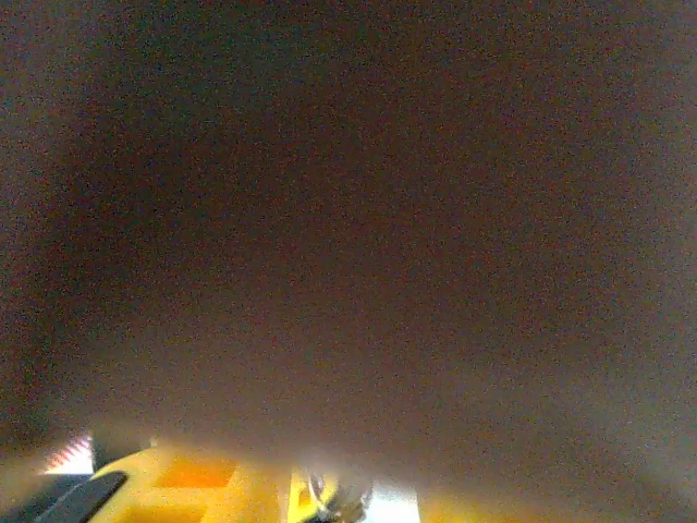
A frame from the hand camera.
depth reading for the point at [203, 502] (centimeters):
6
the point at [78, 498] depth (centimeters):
6
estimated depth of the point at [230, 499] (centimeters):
6
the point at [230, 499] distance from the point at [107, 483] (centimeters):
2
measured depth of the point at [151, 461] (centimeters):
7
